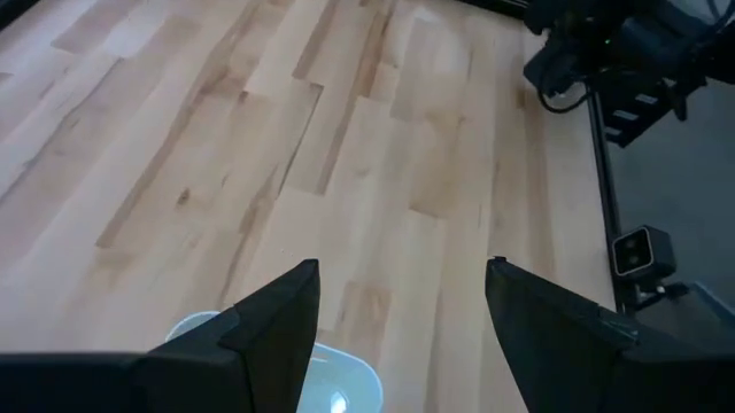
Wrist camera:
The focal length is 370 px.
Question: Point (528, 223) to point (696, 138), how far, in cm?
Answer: Around 223.2 cm, point to point.

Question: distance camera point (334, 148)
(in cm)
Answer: 41.7 cm, roughly.

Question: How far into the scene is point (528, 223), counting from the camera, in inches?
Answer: Roughly 16.2 in.

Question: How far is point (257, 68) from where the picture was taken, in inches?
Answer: Approximately 18.0 in.

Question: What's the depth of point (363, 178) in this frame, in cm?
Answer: Somewhere near 40.3 cm.

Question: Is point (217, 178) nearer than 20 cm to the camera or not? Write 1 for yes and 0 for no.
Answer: 0

